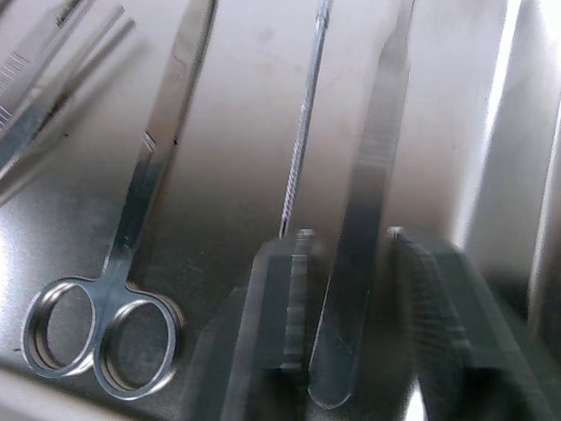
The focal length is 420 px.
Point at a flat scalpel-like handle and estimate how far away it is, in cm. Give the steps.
Pixel: (368, 206)
Edges: (326, 408), (392, 30)
Size in the image = sqrt((392 - 326)^2 + (408 - 30)^2) = 384 px
Physical size: about 10.5 cm
Distance from the camera = focal length * physical size / size in the image = 420 * 10.5 / 384 = 11.5 cm
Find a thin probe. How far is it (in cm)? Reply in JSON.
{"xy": [302, 121], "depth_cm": 12.1}
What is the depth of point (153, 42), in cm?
13.7
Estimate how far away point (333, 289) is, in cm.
10.1
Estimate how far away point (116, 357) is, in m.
0.107
